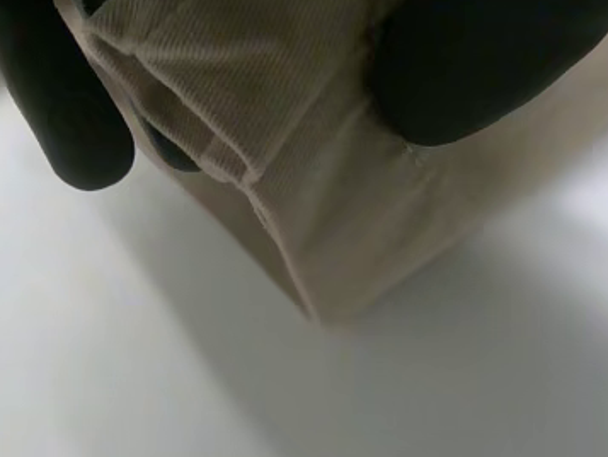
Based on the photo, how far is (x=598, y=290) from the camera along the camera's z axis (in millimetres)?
279

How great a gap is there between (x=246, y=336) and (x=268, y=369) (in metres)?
0.018

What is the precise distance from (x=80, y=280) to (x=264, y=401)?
11.5cm

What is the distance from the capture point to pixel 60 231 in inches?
13.76

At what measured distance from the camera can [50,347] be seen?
325 mm

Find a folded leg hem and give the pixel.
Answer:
(232, 84)

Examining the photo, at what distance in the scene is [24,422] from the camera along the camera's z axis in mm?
312

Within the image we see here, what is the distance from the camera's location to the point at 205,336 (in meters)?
0.310

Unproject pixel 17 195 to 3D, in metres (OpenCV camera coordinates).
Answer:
(-0.160, -0.018, 0.364)

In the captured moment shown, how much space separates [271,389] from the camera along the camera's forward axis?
295 mm

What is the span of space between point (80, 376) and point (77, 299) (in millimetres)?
38

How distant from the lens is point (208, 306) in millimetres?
316

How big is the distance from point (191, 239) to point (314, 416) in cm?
10.5

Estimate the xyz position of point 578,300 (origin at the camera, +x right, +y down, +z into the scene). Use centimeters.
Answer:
(11.1, 2.9, 28.0)

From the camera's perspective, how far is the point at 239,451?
288 millimetres
